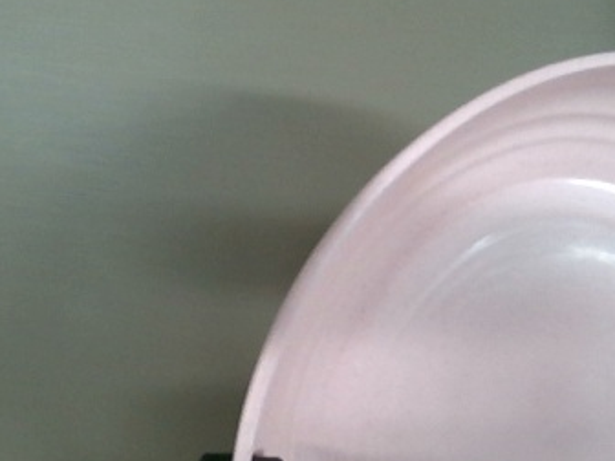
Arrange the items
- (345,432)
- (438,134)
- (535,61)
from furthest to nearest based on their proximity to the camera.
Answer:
(535,61), (345,432), (438,134)

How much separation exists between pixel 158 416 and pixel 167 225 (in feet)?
0.251

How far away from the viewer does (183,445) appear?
28.2 centimetres

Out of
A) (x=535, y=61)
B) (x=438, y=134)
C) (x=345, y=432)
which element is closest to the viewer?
(x=438, y=134)

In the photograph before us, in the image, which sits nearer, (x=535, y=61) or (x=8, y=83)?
(x=8, y=83)

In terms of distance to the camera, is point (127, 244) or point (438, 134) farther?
point (127, 244)

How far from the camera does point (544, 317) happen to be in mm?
179

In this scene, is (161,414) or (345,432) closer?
(345,432)

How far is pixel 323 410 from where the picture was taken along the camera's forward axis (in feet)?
0.538

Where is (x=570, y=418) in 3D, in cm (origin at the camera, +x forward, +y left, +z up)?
(18.6, -6.9, -4.9)

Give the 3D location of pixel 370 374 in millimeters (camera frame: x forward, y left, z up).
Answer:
(169, -15, -34)

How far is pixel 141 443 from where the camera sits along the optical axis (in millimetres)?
279

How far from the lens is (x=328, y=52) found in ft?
0.901

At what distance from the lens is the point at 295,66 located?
274mm

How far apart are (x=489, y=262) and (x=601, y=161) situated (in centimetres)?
3.5

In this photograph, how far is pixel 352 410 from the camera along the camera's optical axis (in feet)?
0.552

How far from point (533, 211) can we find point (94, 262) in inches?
6.68

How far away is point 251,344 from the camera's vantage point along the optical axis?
0.924ft

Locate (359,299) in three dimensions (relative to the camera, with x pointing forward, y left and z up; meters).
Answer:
(0.161, -0.012, -0.016)

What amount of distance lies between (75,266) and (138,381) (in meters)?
0.052

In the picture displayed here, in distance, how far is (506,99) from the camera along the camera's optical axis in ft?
0.475

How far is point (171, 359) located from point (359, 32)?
5.79 inches

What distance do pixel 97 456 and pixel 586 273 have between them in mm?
199
